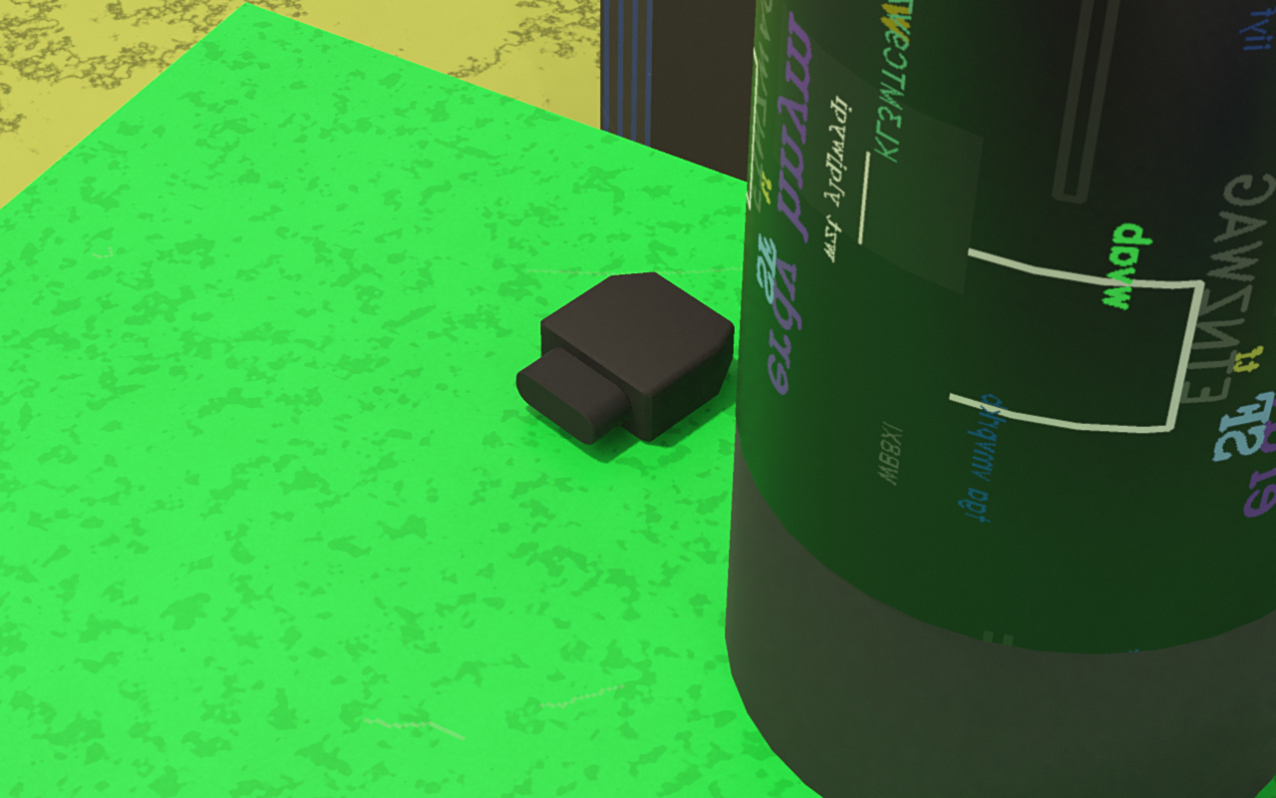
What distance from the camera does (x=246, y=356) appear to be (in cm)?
37.7

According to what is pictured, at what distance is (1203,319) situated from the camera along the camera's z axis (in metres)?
0.251

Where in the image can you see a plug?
[628,358]

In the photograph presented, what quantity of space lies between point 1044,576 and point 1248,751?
5.0 centimetres

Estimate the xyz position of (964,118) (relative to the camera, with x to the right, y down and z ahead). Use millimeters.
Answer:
(30, -26, 241)

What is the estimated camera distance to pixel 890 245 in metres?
0.257

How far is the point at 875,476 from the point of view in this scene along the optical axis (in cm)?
27.8

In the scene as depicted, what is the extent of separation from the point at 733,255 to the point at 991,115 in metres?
0.156

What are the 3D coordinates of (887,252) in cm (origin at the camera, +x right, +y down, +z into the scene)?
(2.5, -1.5, 25.8)

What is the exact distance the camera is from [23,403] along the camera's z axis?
0.369 meters

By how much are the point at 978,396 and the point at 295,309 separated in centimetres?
14.9

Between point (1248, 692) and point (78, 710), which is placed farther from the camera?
point (78, 710)

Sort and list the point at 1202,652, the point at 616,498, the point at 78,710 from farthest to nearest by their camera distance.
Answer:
the point at 616,498 > the point at 78,710 > the point at 1202,652

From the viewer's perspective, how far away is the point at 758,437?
0.298 meters

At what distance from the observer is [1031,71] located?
0.768ft

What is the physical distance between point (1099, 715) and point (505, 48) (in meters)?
1.767

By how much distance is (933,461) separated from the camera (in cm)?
27.1

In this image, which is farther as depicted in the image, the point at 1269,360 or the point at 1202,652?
the point at 1202,652
